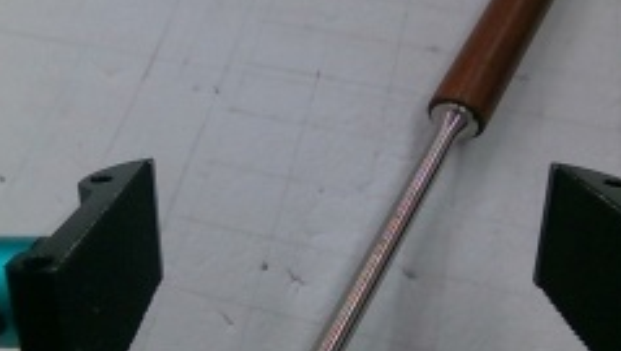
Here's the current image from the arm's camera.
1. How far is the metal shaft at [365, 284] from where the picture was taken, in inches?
5.9 in.
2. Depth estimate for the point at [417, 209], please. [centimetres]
15.5 cm.
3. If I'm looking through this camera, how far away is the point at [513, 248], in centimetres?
15.6 cm.
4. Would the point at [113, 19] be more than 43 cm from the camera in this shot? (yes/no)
No.
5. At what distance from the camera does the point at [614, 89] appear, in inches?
7.2 in.
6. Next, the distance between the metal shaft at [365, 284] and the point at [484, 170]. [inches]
2.0 in.
